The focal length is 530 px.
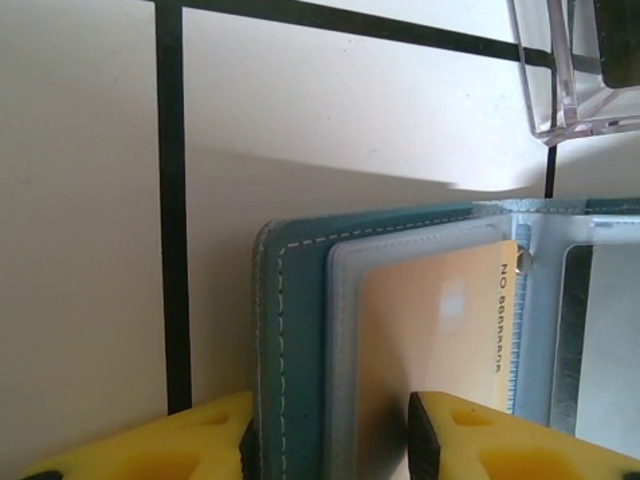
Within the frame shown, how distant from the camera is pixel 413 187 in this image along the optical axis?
108 millimetres

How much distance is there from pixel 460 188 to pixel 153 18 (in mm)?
72

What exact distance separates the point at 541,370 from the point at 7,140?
0.383 feet

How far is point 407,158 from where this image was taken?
4.17 inches

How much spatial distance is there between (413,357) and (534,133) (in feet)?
0.227

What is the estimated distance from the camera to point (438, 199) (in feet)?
0.370

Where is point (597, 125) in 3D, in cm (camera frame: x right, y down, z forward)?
(7.7, -3.2, 14.3)

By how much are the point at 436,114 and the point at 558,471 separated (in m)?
0.069

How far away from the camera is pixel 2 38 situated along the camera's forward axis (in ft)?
0.211

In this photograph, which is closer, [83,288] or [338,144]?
[83,288]

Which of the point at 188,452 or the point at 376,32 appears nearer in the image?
the point at 188,452

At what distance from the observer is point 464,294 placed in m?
0.103

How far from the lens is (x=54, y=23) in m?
0.067

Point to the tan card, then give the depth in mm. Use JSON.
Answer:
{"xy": [424, 339], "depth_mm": 96}

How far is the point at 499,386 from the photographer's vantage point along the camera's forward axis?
0.118 metres

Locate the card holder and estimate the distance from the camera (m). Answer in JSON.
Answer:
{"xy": [287, 339], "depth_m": 0.078}

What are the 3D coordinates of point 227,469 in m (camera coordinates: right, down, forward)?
(-0.011, 0.028, 0.066)

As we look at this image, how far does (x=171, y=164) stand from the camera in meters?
0.079

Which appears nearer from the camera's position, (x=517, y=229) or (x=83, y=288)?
(x=83, y=288)
